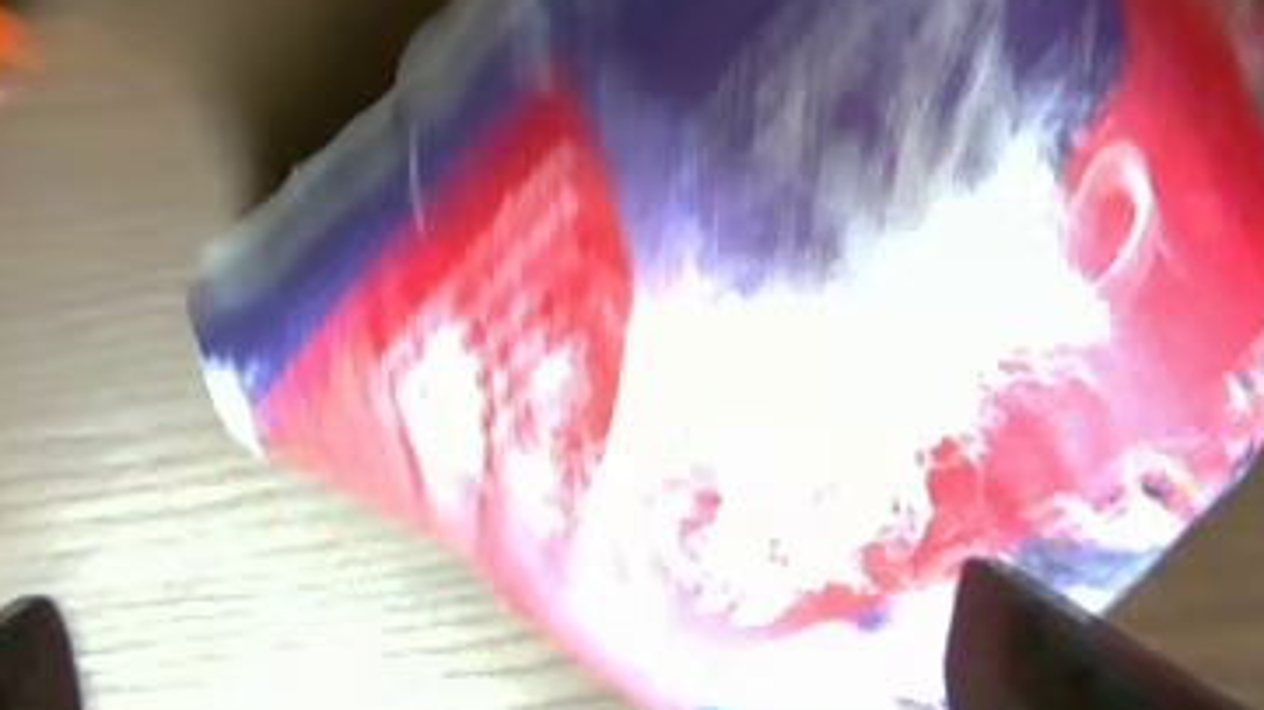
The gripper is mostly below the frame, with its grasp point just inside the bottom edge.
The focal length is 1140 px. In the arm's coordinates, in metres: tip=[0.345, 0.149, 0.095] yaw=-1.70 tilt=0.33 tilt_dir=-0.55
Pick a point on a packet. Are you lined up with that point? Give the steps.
Packet: at (831, 257)
Spot straight below the gripper: (434, 510)
Gap right in the image: about 0.044 m
Gap up in the image: about 0.032 m
Image right, in the arm's axes = (cos(yaw), sin(yaw)) = (cos(-1.70), sin(-1.70)) = (-0.129, -0.992)
Image up, in the arm's axes = (-sin(yaw), cos(yaw)) = (0.992, -0.129)
Move = gap right * image right + gap up * image up = 0.044 * (-0.129, -0.992) + 0.032 * (0.992, -0.129) = (0.026, -0.048) m
Target = tip + move = (0.345, 0.149) + (0.026, -0.048) = (0.371, 0.101) m
Distance to move = sqrt(0.026^2 + (-0.048)^2) = 0.055 m
Lined up (within 0.02 m)? 0.055 >= 0.02, so no
